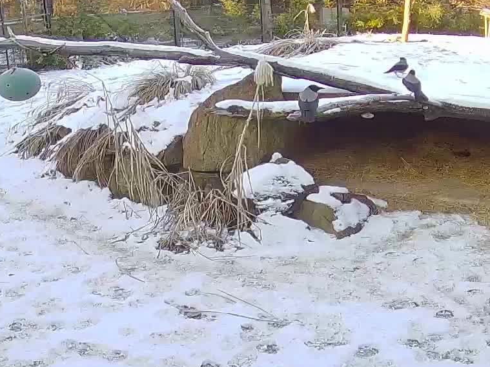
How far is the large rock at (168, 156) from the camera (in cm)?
595.7
